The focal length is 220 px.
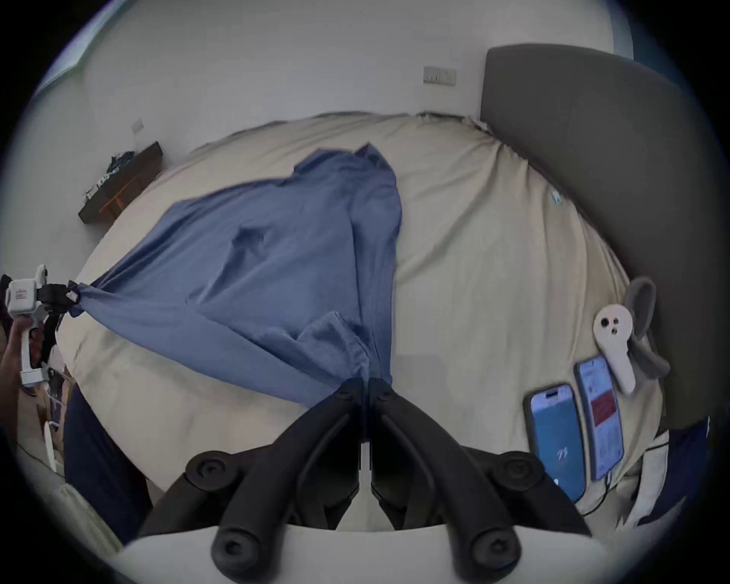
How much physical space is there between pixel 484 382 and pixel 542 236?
0.972 ft

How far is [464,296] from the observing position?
0.785 ft

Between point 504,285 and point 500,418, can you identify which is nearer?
point 500,418

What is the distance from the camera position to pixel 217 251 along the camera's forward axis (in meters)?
0.293

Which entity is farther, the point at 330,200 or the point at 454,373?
the point at 330,200

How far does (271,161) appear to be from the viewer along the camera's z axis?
526mm

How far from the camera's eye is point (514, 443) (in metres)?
0.140

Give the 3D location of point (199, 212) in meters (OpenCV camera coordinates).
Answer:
(-0.388, -0.188, 0.389)

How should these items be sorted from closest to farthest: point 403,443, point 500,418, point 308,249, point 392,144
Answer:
point 403,443 < point 500,418 < point 308,249 < point 392,144

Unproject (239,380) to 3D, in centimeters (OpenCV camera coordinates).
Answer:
(-11.9, 8.4, 17.3)

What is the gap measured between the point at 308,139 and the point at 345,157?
0.384m

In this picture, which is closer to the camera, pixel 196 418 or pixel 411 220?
pixel 196 418

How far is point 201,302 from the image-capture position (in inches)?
9.25

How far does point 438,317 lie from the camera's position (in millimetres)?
227

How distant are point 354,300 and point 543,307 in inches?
9.66

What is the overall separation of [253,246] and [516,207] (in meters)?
0.486

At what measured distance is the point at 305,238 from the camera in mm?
286

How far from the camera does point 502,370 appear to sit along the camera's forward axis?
18.6 centimetres

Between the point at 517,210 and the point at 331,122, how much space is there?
0.901 metres

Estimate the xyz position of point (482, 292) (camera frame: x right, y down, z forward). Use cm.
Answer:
(14.4, 0.0, 24.1)

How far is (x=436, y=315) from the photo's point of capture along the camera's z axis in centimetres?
22.8

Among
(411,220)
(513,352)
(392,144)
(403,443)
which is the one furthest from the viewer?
(392,144)

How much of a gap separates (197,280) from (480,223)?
1.489 ft
